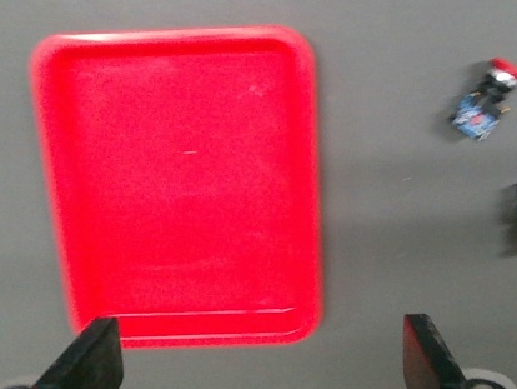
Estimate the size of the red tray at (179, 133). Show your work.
Actual size ≈ 33.6 cm
Opposite edges: (171, 30), (183, 344)
Apparent size = sqrt((183 - 171)^2 + (344 - 30)^2) = 314 px
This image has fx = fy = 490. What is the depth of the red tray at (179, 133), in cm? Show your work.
Depth = focal length * actual size / apparent size = 490 * 33.6 / 314 = 52.4 cm
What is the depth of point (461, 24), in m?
0.475
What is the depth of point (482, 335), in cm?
55.6
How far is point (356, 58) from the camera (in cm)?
48.2
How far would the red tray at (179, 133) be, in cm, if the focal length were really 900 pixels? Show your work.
Depth = focal length * actual size / apparent size = 900 * 33.6 / 314 = 96.3 cm
